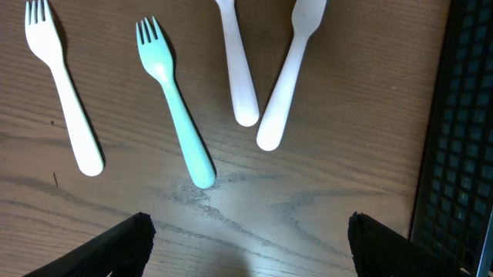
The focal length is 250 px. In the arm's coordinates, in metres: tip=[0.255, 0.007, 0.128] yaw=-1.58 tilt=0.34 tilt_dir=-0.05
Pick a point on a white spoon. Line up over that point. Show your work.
White spoon: at (303, 21)
Where the gripper would land: (245, 156)
Offset right in the image: about 0.048 m
Offset up in the image: about 0.119 m
Image right, in the arm's axes = (cos(yaw), sin(yaw)) = (cos(-1.58), sin(-1.58)) = (-0.009, -1.000)
Image up, in the arm's axes = (-sin(yaw), cos(yaw)) = (1.000, -0.009)
Move = offset right * image right + offset up * image up = 0.048 * (-0.009, -1.000) + 0.119 * (1.000, -0.009) = (0.119, -0.049) m
Goal = tip + move = (0.255, 0.007) + (0.119, -0.049) = (0.374, -0.042) m
Length of the move = sqrt(0.119^2 + (-0.049)^2) = 0.129 m
Lined up before the move (within 0.02 m)? 0.129 >= 0.02, so no
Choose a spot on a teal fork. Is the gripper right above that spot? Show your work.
Teal fork: at (155, 53)
Where the gripper would land: (245, 156)
Offset right in the image: about -0.078 m
Offset up in the image: about 0.090 m
Image right, in the arm's axes = (cos(yaw), sin(yaw)) = (cos(-1.58), sin(-1.58)) = (-0.009, -1.000)
Image up, in the arm's axes = (-sin(yaw), cos(yaw)) = (1.000, -0.009)
Move = offset right * image right + offset up * image up = -0.078 * (-0.009, -1.000) + 0.090 * (1.000, -0.009) = (0.091, 0.077) m
Goal = tip + move = (0.255, 0.007) + (0.091, 0.077) = (0.346, 0.084) m
Length of the move = sqrt(0.091^2 + 0.077^2) = 0.119 m
Lined up (within 0.02 m)? 0.119 >= 0.02, so no
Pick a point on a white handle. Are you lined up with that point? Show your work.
White handle: at (273, 124)
Where the gripper would land: (245, 156)
Offset right in the image: about 0.025 m
Offset up in the image: about 0.031 m
Image right, in the arm's axes = (cos(yaw), sin(yaw)) = (cos(-1.58), sin(-1.58)) = (-0.009, -1.000)
Image up, in the arm's axes = (-sin(yaw), cos(yaw)) = (1.000, -0.009)
Move = offset right * image right + offset up * image up = 0.025 * (-0.009, -1.000) + 0.031 * (1.000, -0.009) = (0.031, -0.025) m
Goal = tip + move = (0.255, 0.007) + (0.031, -0.025) = (0.286, -0.018) m
Length of the move = sqrt(0.031^2 + (-0.025)^2) = 0.040 m
Lined up (within 0.02 m)? 0.040 >= 0.02, so no
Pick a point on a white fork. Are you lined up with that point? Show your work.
White fork: at (41, 35)
Where the gripper would land: (245, 156)
Offset right in the image: about -0.174 m
Offset up in the image: about 0.104 m
Image right, in the arm's axes = (cos(yaw), sin(yaw)) = (cos(-1.58), sin(-1.58)) = (-0.009, -1.000)
Image up, in the arm's axes = (-sin(yaw), cos(yaw)) = (1.000, -0.009)
Move = offset right * image right + offset up * image up = -0.174 * (-0.009, -1.000) + 0.104 * (1.000, -0.009) = (0.106, 0.173) m
Goal = tip + move = (0.255, 0.007) + (0.106, 0.173) = (0.361, 0.180) m
Length of the move = sqrt(0.106^2 + 0.173^2) = 0.203 m
Lined up (within 0.02 m)? 0.203 >= 0.02, so no
